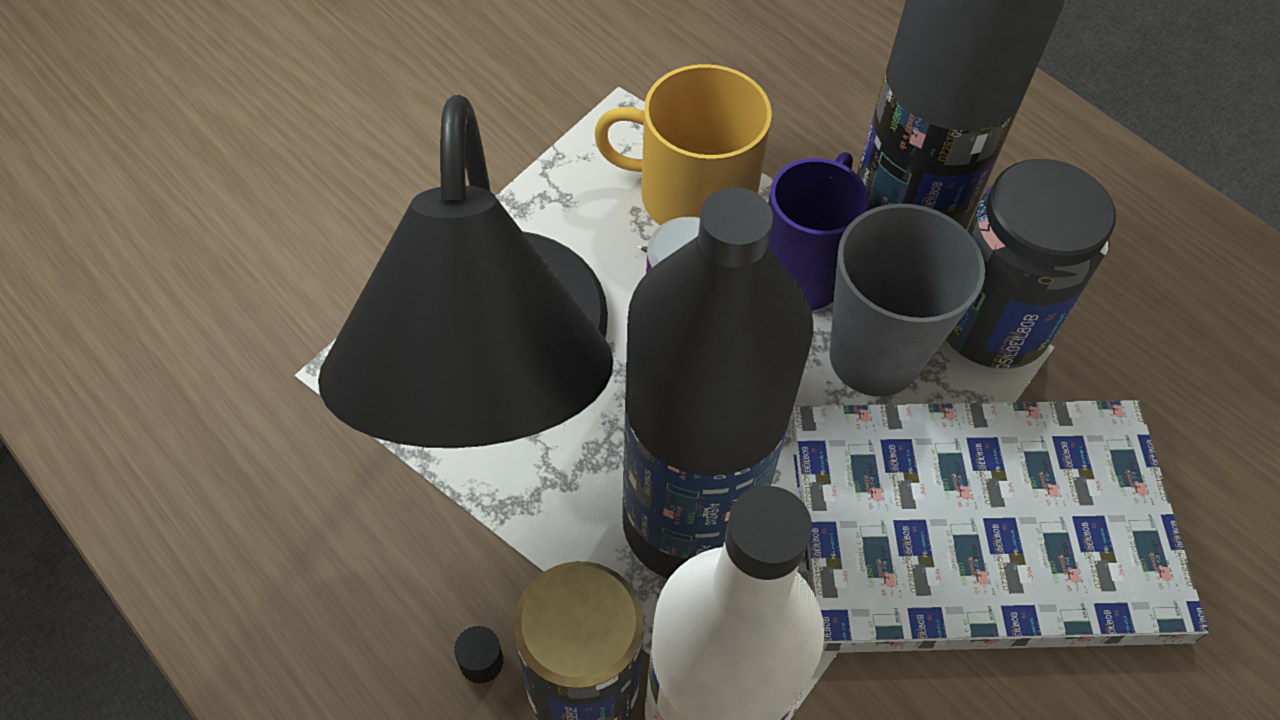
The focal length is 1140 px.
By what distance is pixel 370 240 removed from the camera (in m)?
0.847

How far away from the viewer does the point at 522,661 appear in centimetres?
57.8

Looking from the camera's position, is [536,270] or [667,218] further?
[667,218]

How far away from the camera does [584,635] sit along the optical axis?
0.570 meters

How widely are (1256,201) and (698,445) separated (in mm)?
1664

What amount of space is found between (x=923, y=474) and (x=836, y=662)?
0.439 feet

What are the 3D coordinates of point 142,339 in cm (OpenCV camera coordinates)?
(-34.9, -1.4, 79.7)

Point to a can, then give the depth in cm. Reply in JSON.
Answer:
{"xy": [580, 643], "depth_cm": 56.8}

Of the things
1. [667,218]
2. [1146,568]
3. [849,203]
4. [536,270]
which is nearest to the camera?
[536,270]

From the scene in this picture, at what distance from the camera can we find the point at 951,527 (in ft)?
2.340

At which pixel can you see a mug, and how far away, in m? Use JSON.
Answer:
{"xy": [819, 208], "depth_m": 0.817}

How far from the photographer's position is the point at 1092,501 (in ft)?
2.379

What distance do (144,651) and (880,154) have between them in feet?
3.773

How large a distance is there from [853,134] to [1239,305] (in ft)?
1.030

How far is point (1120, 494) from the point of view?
0.728 metres

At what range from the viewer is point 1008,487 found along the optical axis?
0.729 m

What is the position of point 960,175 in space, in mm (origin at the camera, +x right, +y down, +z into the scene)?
(210, -121, 744)

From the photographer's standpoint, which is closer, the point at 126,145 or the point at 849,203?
the point at 849,203

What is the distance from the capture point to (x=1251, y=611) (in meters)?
0.712
